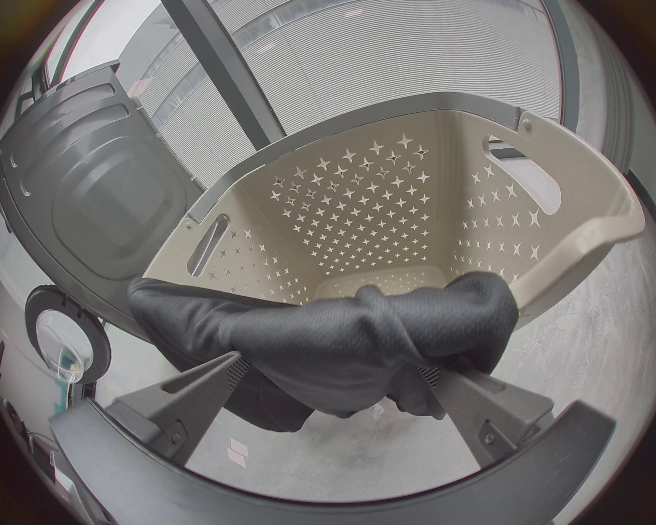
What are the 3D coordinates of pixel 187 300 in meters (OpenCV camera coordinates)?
(-0.105, 0.029, 0.108)

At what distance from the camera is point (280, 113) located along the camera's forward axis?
0.557 meters

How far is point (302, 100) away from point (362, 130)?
22.00 inches

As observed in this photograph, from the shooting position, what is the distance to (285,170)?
0.254m

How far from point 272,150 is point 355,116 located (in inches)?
5.06

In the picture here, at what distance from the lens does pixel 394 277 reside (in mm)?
411

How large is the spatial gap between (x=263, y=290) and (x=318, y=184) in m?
0.207

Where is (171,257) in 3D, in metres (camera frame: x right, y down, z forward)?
(-0.189, -0.005, 0.170)

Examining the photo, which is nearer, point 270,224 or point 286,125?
point 270,224

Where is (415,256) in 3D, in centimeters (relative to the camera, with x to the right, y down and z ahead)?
(19.2, -1.3, 37.1)

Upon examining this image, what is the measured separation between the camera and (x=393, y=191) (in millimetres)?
263

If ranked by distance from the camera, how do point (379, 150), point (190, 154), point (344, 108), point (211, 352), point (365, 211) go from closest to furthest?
point (211, 352), point (379, 150), point (365, 211), point (344, 108), point (190, 154)

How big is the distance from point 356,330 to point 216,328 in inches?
3.24

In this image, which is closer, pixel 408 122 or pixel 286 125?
pixel 408 122

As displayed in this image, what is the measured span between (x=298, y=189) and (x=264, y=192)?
6.0 cm

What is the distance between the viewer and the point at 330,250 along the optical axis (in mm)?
390

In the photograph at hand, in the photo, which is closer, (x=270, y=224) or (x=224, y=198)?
(x=224, y=198)

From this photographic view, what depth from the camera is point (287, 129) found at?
611 mm

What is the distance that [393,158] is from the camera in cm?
22.1

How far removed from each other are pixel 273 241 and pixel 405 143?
278 mm

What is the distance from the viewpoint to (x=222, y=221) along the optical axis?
0.247 m

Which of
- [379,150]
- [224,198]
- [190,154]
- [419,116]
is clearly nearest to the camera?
[419,116]

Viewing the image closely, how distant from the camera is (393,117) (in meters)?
0.179
